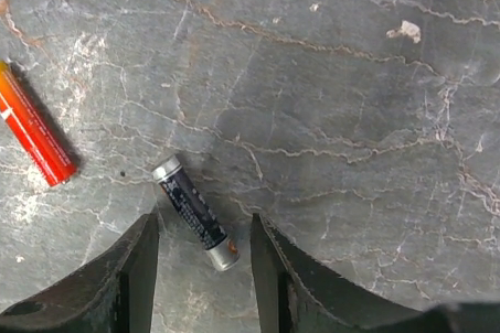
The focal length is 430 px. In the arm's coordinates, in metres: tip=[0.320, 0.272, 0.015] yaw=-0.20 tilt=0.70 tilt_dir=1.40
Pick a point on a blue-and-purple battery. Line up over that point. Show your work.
Blue-and-purple battery: pixel (170, 175)
Where the gripper would land: (202, 224)
Error right in the image ≈ -0.010 m
Error up in the image ≈ 0.017 m
Image right, in the arm's axes = (cos(yaw), sin(yaw)) = (cos(-0.20), sin(-0.20)) = (0.980, -0.199)
Image up, in the arm's axes = (-sin(yaw), cos(yaw)) = (0.199, 0.980)
Move = error right · image right + error up · image up = -0.010 · (0.980, -0.199) + 0.017 · (0.199, 0.980) = (-0.006, 0.019) m
New position = tip + move = (0.320, 0.272) + (-0.006, 0.019) = (0.314, 0.291) m
Distance to move = √((-0.006)² + 0.019²) = 0.01992 m
Already lined up (within 0.02 m)? 0.01992 < 0.02, so yes
